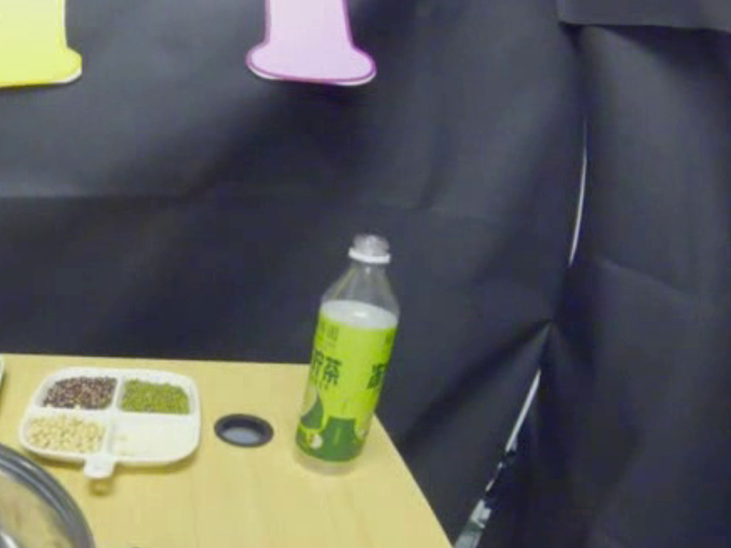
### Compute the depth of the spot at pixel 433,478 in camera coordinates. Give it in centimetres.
Around 89.7 centimetres.

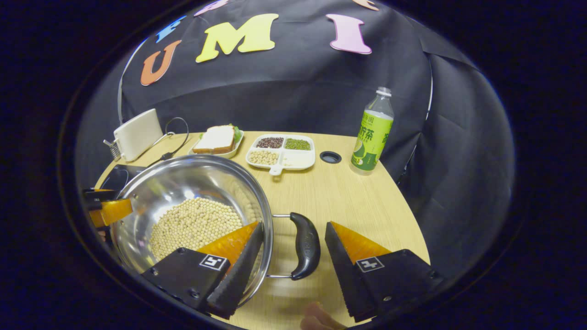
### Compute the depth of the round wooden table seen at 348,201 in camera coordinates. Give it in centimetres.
Around 24.0 centimetres.

